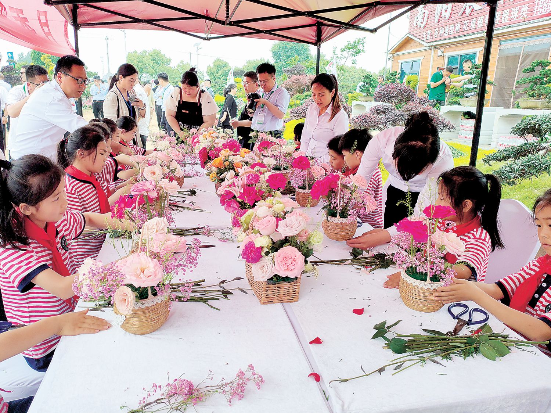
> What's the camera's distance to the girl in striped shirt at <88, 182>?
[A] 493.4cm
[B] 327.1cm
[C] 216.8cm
C
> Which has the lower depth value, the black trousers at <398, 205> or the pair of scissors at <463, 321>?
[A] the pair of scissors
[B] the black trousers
A
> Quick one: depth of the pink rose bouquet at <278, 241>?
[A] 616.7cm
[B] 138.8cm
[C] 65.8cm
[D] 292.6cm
B
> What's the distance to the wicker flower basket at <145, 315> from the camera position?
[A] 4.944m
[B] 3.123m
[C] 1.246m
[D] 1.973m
C
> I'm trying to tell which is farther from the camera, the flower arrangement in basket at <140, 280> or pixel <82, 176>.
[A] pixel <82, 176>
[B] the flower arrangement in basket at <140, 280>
A
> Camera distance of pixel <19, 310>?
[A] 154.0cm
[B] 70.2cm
A
